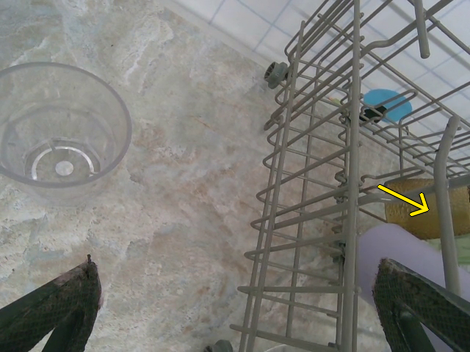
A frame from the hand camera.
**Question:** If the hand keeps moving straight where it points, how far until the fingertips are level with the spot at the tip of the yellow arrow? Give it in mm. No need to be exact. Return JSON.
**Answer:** {"result_mm": 179}

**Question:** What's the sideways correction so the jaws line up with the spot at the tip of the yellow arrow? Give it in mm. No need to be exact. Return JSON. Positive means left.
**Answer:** {"left_mm": -198}

